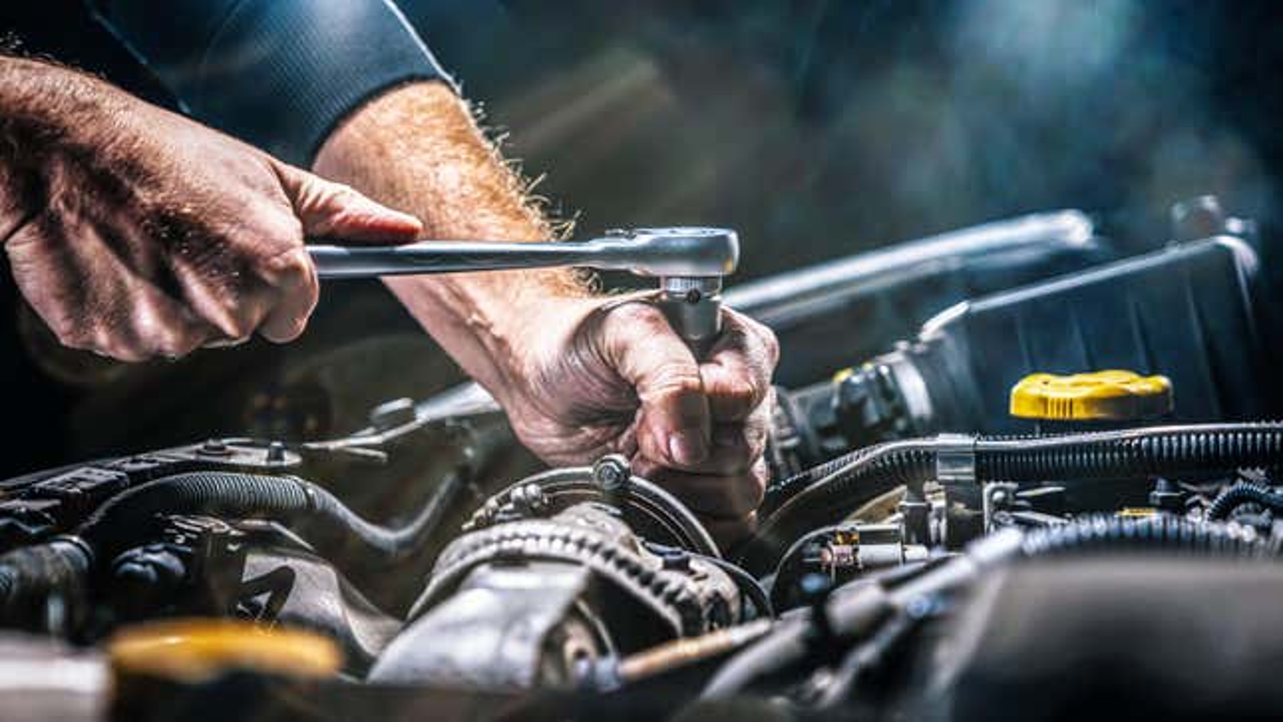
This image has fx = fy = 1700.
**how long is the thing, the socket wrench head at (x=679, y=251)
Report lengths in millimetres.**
56 mm

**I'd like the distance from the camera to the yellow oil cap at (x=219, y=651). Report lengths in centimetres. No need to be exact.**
48 cm

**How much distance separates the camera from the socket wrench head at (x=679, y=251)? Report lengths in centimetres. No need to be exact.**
74 cm

